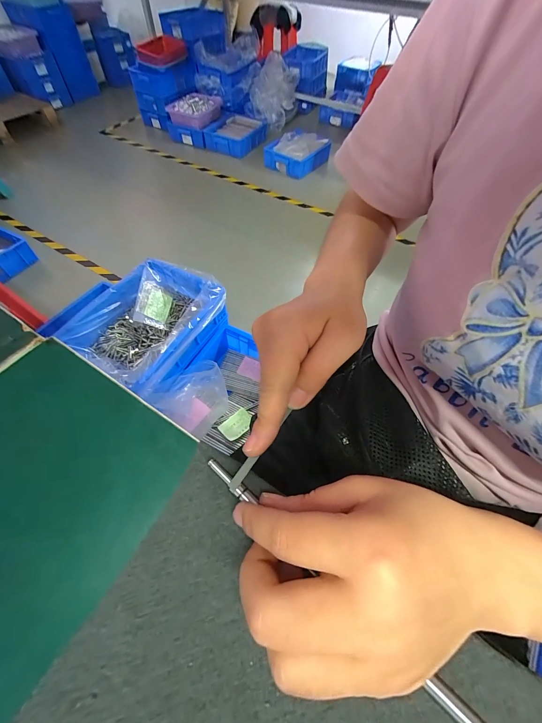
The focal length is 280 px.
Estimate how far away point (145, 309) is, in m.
0.777
